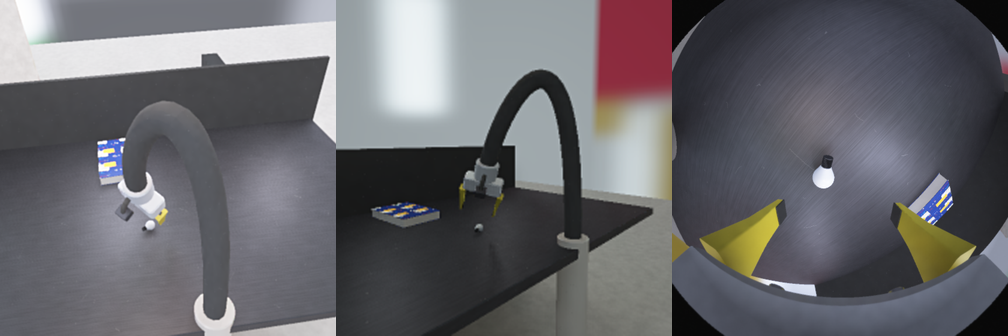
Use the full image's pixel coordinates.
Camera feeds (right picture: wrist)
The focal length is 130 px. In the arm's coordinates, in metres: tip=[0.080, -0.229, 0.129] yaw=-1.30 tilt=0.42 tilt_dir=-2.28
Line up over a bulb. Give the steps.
Bulb: at (824, 172)
Spot straight below the gripper: (830, 183)
Error right in the picture ≈ -0.006 m
Error up in the picture ≈ 0.013 m
Picture right, in the arm's axes = (cos(yaw), sin(yaw)) = (cos(-1.30), sin(-1.30)) = (0.267, -0.964)
Picture up, in the arm's axes = (-sin(yaw), cos(yaw)) = (0.964, 0.267)
Move = error right · picture right + error up · picture up = -0.006 · (0.267, -0.964) + 0.013 · (0.964, 0.267) = (0.011, 0.009) m
New position = tip + move = (0.080, -0.229) + (0.011, 0.009) = (0.091, -0.220) m
Distance to move = √(0.011² + 0.009²) = 0.014 m
Lined up already (within 0.02 m)? 0.014 < 0.02, so yes
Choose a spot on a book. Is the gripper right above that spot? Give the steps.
Book: at (934, 200)
Spot straight below the gripper: (830, 183)
Error right in the picture ≈ 0.239 m
Error up in the picture ≈ -0.091 m
Picture right, in the arm's axes = (cos(yaw), sin(yaw)) = (cos(-1.30), sin(-1.30)) = (0.267, -0.964)
Picture up, in the arm's axes = (-sin(yaw), cos(yaw)) = (0.964, 0.267)
Move = error right · picture right + error up · picture up = 0.239 · (0.267, -0.964) + (-0.091) · (0.964, 0.267) = (-0.024, -0.255) m
New position = tip + move = (0.080, -0.229) + (-0.024, -0.255) = (0.056, -0.484) m
Distance to move = √((-0.024)² + (-0.255)²) = 0.256 m
Lined up (within 0.02 m)? 0.256 ≥ 0.02, so no
